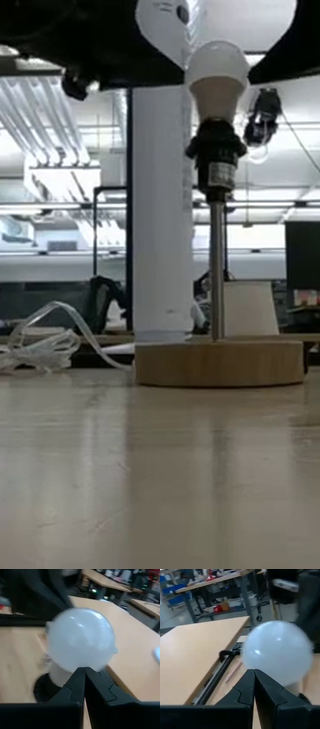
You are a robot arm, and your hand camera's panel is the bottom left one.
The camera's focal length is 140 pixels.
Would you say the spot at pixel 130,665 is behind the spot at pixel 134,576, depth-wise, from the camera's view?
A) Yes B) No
B
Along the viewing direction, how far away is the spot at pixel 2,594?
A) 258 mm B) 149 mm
B
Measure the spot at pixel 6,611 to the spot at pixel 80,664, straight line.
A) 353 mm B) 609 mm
B
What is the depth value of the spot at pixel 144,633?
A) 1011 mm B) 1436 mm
A
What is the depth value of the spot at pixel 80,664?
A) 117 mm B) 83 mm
A
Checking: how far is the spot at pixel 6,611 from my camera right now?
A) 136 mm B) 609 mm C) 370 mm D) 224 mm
B
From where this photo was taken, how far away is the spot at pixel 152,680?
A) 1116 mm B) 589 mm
B
